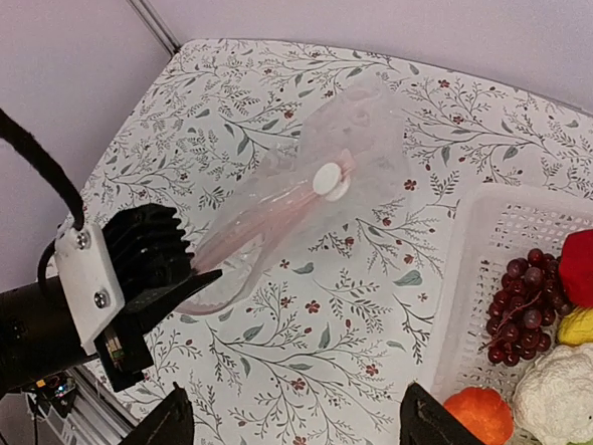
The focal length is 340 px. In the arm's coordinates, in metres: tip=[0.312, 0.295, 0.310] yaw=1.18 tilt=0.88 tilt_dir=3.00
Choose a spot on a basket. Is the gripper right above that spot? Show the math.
Basket: at (503, 221)
Spot straight below the gripper: (372, 373)
Offset right in the image ≈ 0.159 m
Offset up in the image ≈ 0.136 m
Image right, in the arm's axes = (cos(yaw), sin(yaw)) = (cos(1.18), sin(1.18)) = (0.381, 0.925)
Image up, in the arm's axes = (-sin(yaw), cos(yaw)) = (-0.925, 0.381)
Move = offset right × image right + offset up × image up = 0.159 × (0.381, 0.925) + 0.136 × (-0.925, 0.381) = (-0.065, 0.199) m
Target = tip + move = (0.312, 0.295) + (-0.065, 0.199) = (0.247, 0.494) m
Length of the move = √((-0.065)² + 0.199²) = 0.209 m
Lined up (within 0.02 m)? 0.209 ≥ 0.02, so no
